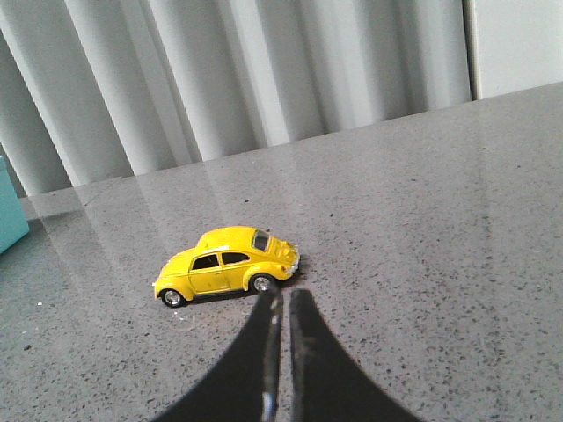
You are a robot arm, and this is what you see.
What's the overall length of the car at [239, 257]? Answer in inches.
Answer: 4.0 in
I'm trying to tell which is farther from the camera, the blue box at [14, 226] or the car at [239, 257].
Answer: The blue box
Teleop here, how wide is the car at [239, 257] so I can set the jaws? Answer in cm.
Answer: 4.6 cm
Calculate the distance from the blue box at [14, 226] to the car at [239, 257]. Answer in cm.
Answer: 38.7 cm
